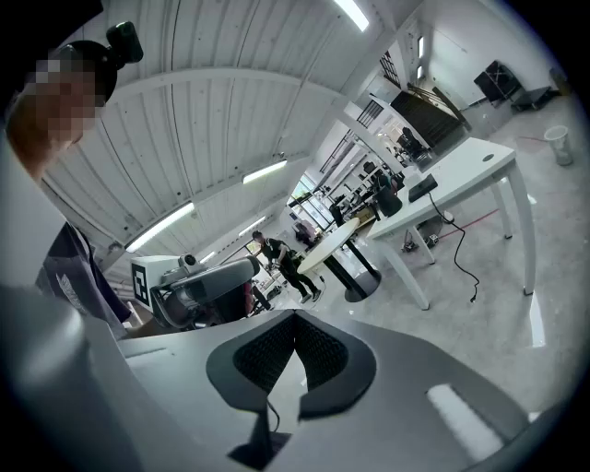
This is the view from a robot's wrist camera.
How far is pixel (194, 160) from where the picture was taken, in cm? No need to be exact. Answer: about 158cm
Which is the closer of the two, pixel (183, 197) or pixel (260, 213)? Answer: pixel (183, 197)
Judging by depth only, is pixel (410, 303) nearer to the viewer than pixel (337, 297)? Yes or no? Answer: yes
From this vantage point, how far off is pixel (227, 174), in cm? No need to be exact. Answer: about 235cm
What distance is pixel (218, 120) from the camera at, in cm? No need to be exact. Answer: about 134cm
